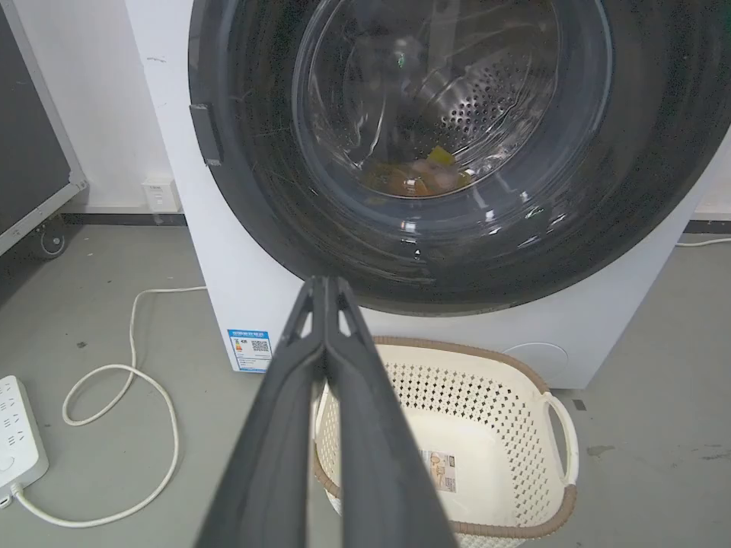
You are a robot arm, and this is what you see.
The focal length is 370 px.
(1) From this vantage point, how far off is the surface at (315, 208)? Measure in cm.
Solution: approximately 43.7cm
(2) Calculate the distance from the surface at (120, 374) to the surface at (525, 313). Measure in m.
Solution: approximately 0.740m
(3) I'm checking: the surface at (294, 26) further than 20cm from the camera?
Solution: yes
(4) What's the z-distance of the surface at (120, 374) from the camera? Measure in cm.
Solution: approximately 69.5cm
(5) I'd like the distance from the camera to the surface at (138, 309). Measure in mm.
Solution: approximately 837mm
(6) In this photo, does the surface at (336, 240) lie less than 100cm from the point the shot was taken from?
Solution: yes
